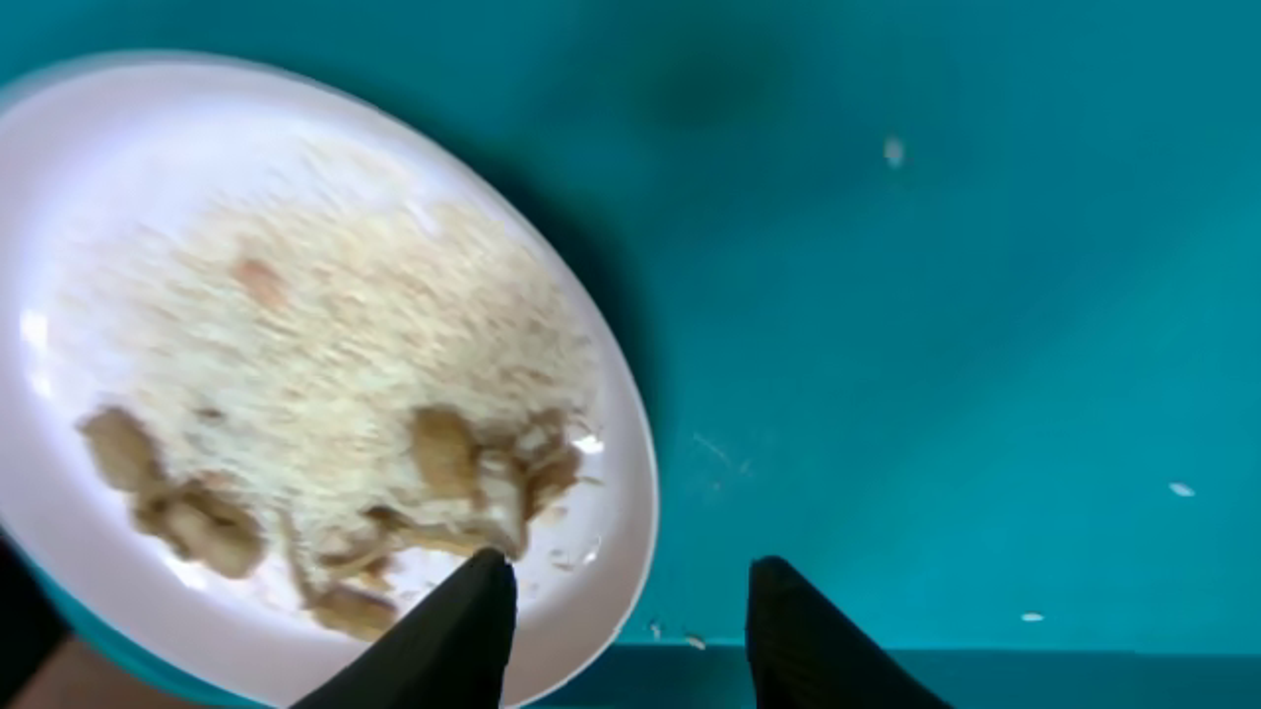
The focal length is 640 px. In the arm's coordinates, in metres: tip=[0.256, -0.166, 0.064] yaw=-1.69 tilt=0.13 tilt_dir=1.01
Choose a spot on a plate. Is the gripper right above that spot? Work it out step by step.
Plate: pixel (115, 107)
Going straight down, the gripper lands at: (655, 418)
Offset right in the picture: about -0.109 m
Offset up in the picture: about 0.063 m
Picture right, in the arm's axes = (cos(yaw), sin(yaw)) = (cos(-1.69), sin(-1.69)) = (-0.119, -0.993)
Picture up, in the arm's axes = (-sin(yaw), cos(yaw)) = (0.993, -0.119)
Move = offset right * picture right + offset up * picture up = -0.109 * (-0.119, -0.993) + 0.063 * (0.993, -0.119) = (0.076, 0.101) m
Target = tip + move = (0.256, -0.166) + (0.076, 0.101) = (0.332, -0.065) m
Length of the move = sqrt(0.076^2 + 0.101^2) = 0.126 m
Lined up (within 0.02 m)? 0.126 >= 0.02, so no
